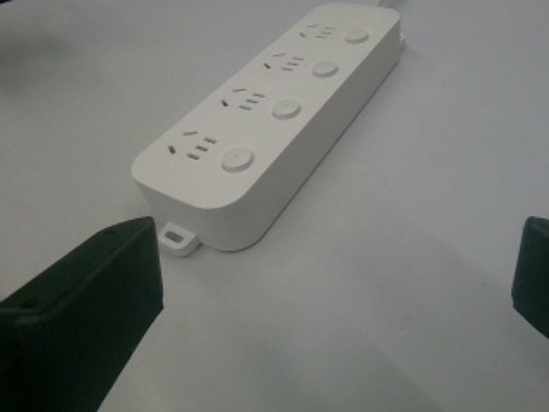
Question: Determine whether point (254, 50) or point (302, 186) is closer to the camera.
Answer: point (302, 186)

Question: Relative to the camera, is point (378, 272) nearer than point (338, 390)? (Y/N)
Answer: N

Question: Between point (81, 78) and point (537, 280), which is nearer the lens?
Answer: point (537, 280)

